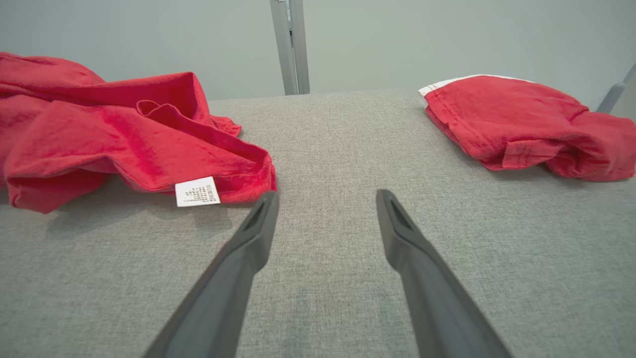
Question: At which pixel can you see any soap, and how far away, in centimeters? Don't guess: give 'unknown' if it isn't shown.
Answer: unknown

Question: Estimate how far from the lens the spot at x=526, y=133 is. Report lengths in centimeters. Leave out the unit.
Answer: 19.0

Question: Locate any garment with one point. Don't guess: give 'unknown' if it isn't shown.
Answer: x=124, y=134

